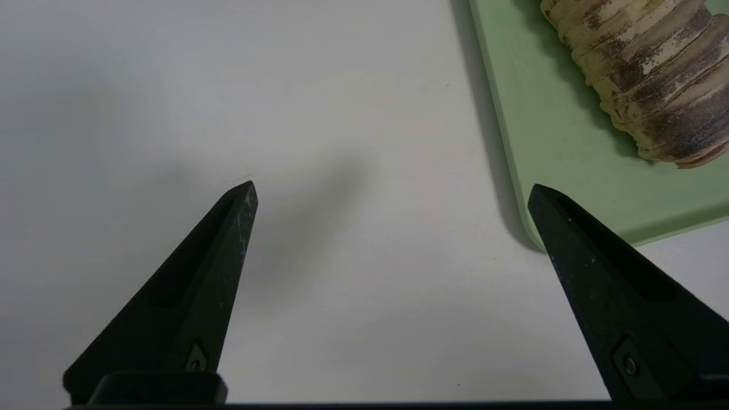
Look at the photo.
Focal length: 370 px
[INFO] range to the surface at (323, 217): 205mm.
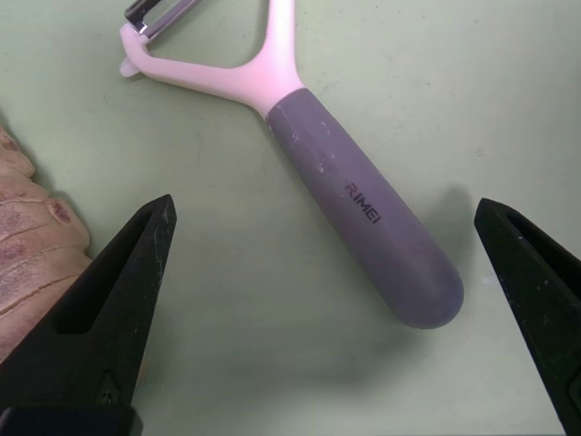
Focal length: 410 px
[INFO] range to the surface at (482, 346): 138mm.
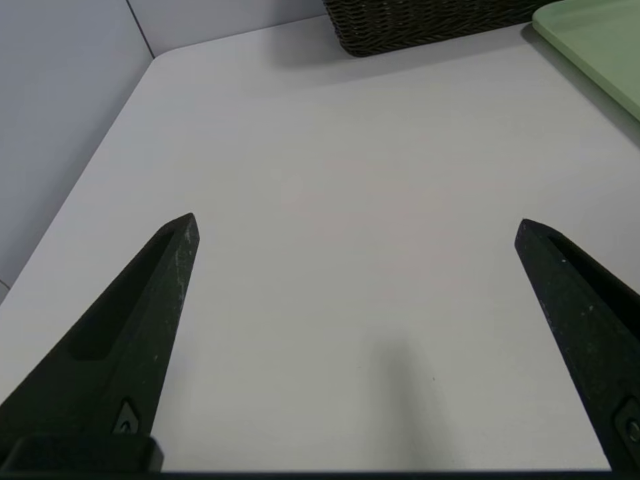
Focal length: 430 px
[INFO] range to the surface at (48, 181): 358mm.
